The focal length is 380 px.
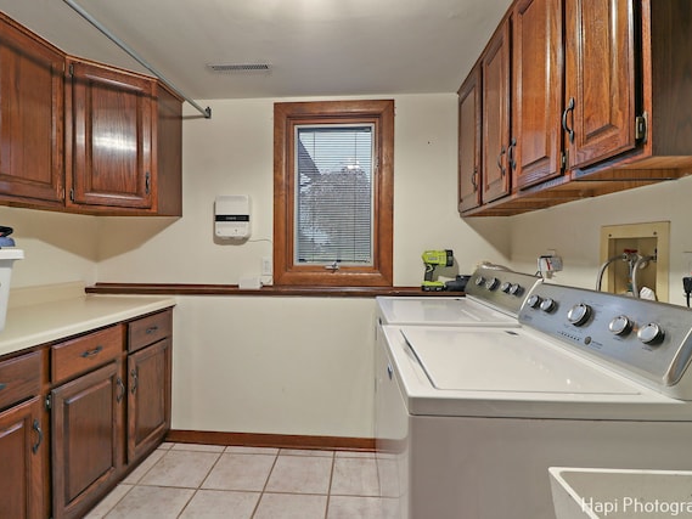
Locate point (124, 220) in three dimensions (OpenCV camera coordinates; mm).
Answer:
(-1494, -263, 2540)

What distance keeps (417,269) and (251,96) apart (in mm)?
1561

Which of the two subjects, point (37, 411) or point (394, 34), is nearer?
point (37, 411)

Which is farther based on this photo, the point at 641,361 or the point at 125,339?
the point at 125,339

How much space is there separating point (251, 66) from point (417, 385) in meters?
1.93

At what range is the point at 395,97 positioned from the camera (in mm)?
2448

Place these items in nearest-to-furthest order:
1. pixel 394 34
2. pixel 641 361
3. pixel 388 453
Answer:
pixel 641 361
pixel 388 453
pixel 394 34

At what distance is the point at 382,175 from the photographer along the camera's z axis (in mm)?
2467

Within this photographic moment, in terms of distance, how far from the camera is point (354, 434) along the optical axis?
2308 mm

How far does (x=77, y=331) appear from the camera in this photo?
1.55 meters

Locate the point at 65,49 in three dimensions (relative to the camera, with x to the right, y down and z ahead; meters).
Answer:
(-1.43, -1.07, 1.91)

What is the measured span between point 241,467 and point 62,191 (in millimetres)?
1711

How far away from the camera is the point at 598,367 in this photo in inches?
38.3

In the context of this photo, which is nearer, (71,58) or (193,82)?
(71,58)

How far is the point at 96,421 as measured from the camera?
1.69 meters

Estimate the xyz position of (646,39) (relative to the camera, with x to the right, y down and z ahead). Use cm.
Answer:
(66, -48, 85)

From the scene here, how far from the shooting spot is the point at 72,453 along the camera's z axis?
1.53 meters

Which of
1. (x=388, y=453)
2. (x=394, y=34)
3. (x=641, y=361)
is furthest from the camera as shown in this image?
(x=394, y=34)

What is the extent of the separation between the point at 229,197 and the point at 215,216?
0.16 metres

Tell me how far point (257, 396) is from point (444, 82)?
2.23m

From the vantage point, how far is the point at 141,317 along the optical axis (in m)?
2.03

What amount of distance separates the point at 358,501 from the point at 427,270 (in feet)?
4.30

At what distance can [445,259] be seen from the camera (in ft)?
7.66
